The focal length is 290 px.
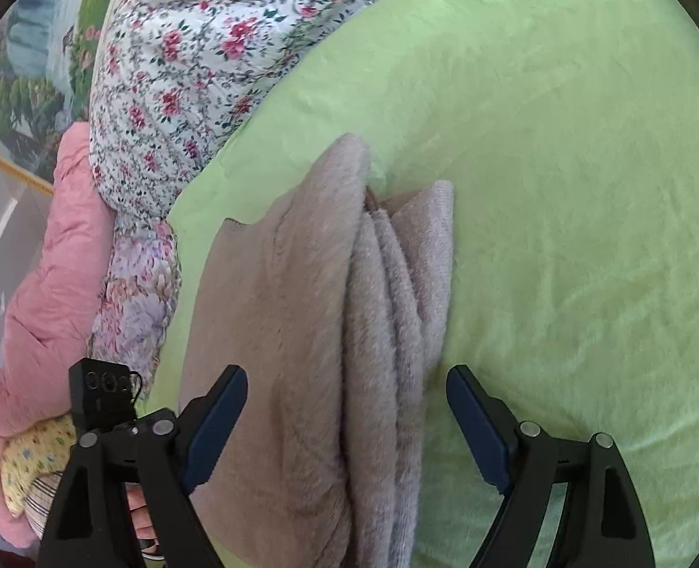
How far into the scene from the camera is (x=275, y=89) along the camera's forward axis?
0.971ft

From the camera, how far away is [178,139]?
0.383 m

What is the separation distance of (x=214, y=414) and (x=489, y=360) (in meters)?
0.104

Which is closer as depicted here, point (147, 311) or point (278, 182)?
point (278, 182)

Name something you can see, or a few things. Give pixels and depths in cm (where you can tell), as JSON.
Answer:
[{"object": "pink duvet", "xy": [40, 285]}, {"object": "floral quilt", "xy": [182, 86], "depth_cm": 28.1}, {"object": "garment", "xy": [311, 357]}]

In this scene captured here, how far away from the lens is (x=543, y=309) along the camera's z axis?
9.4 centimetres

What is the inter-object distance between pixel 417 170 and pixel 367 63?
0.140 meters

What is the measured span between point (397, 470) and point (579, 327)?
86mm

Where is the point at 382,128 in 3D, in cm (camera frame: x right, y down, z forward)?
(2.8, -13.0, 21.8)

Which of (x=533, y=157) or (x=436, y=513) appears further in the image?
(x=533, y=157)

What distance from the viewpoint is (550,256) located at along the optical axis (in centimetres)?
9.7

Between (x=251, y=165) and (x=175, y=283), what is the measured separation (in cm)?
42.7

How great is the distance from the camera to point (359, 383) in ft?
0.339

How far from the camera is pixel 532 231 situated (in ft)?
0.348

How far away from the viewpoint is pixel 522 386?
9.0 centimetres

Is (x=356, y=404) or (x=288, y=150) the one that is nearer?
(x=356, y=404)

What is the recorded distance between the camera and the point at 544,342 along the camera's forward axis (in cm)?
8.9

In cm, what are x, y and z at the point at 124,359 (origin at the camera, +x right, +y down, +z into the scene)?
(-56.1, 18.6, 55.1)
